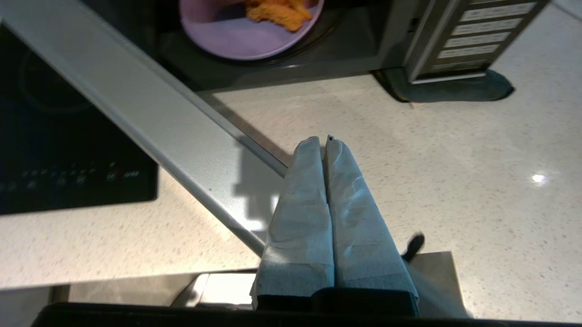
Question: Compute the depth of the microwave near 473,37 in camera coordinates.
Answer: 33.4 centimeters

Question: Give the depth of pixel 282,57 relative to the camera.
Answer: 38.3 centimeters

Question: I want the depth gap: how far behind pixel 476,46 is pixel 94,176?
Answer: 7.1 centimeters

